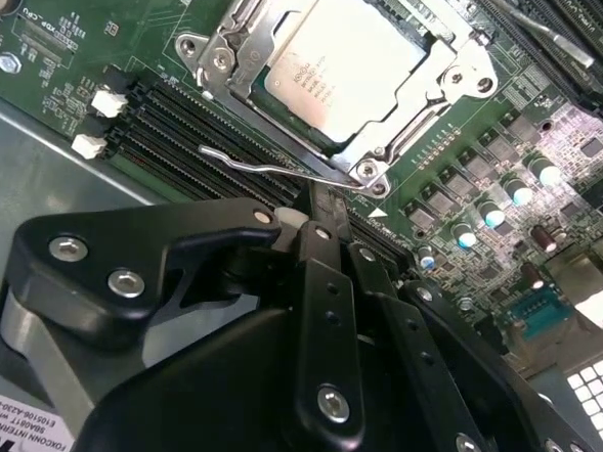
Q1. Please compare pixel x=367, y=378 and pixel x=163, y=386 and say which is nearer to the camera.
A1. pixel x=163, y=386

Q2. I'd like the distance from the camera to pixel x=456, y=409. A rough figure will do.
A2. 0.07 m

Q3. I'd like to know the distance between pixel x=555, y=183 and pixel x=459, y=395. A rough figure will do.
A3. 0.13 m

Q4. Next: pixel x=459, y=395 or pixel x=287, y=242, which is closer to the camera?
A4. pixel x=459, y=395

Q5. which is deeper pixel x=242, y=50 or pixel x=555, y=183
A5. pixel x=555, y=183

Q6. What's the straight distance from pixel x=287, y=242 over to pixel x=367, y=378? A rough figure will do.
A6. 0.05 m

